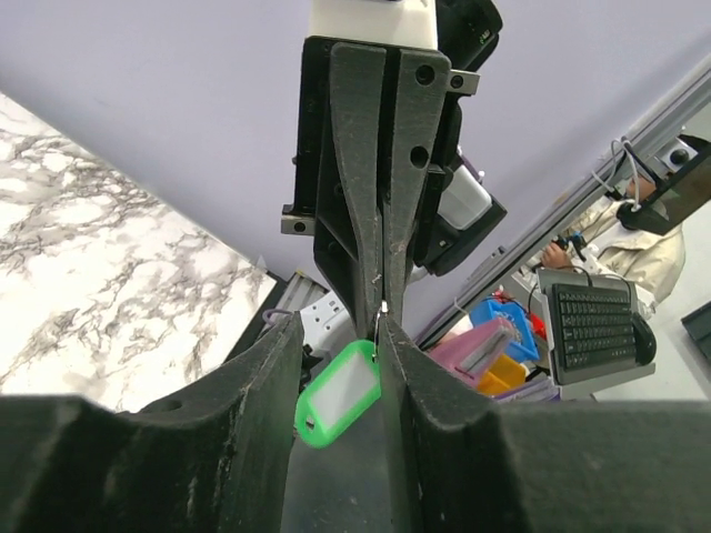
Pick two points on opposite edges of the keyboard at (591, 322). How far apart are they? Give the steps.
Real span: about 12.7 cm
Opposite edges: (588, 286), (596, 365)
Span in pixels = sqrt((596 - 588)^2 + (365 - 286)^2) = 79 px
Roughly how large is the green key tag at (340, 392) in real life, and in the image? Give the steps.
Real span: about 3.6 cm
Opposite edges: (300, 433), (373, 360)
Span in pixels = sqrt((373 - 300)^2 + (433 - 360)^2) = 103 px
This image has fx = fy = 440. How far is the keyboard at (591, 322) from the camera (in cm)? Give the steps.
Distance = focal length * real span / span in pixels = 440 * 12.7 / 79 = 70.7 cm
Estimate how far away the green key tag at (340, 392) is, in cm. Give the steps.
Distance = focal length * real span / span in pixels = 440 * 3.6 / 103 = 15.4 cm
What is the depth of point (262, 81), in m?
0.738
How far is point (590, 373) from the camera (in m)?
0.668
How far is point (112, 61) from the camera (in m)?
0.768
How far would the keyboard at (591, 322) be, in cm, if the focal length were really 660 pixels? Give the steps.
Distance = focal length * real span / span in pixels = 660 * 12.7 / 79 = 106.1 cm
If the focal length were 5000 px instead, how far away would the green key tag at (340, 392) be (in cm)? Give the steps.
Distance = focal length * real span / span in pixels = 5000 * 3.6 / 103 = 174.8 cm
